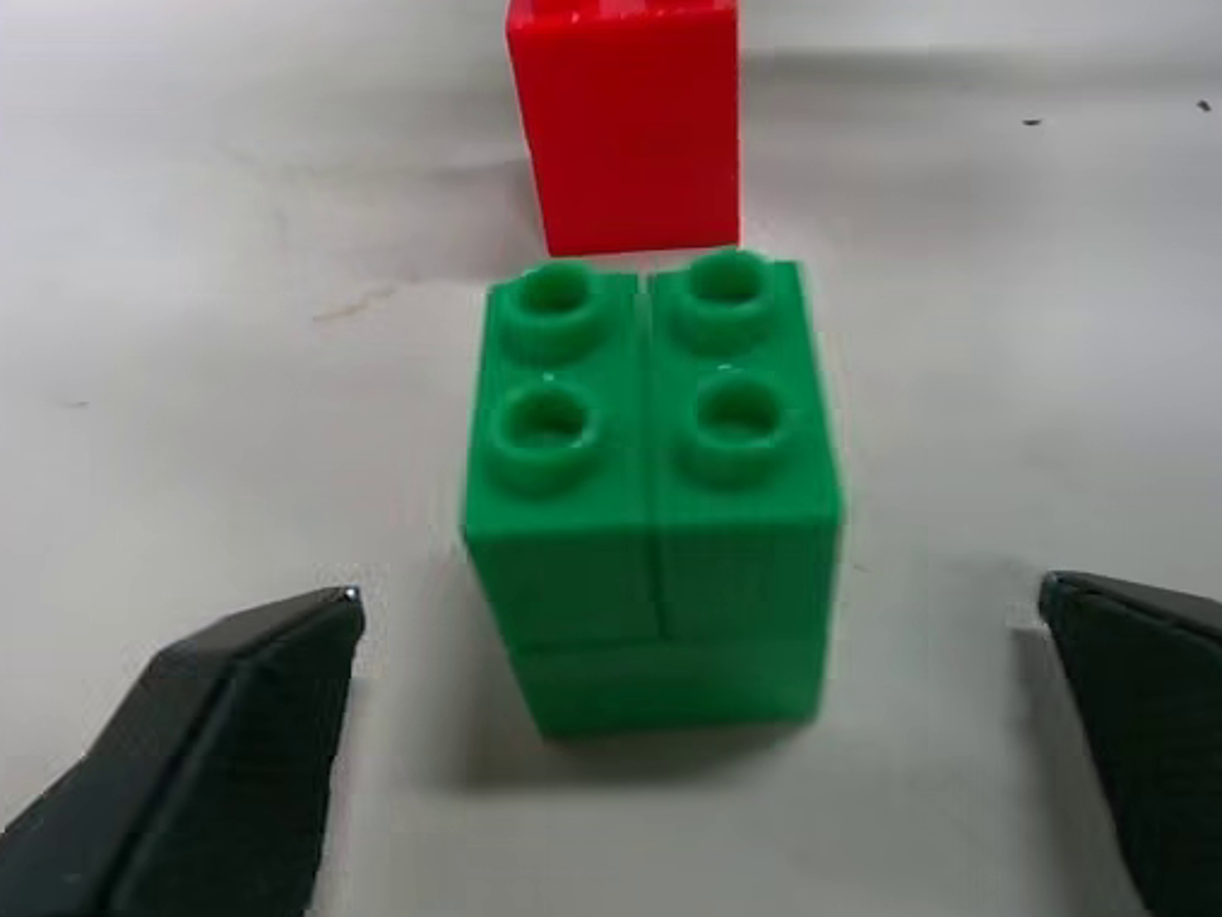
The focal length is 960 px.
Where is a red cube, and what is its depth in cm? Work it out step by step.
Position in the image: (624, 68)
Opposite edges: (523, 120), (737, 120)
Size in pixels = 737 - 523 = 214 px
Physical size: about 3.0 cm
Distance from the camera = focal length * physical size / size in pixels = 960 * 3.0 / 214 = 13.5 cm
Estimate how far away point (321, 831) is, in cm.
9.3
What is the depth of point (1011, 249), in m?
0.144
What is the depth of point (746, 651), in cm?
8.9
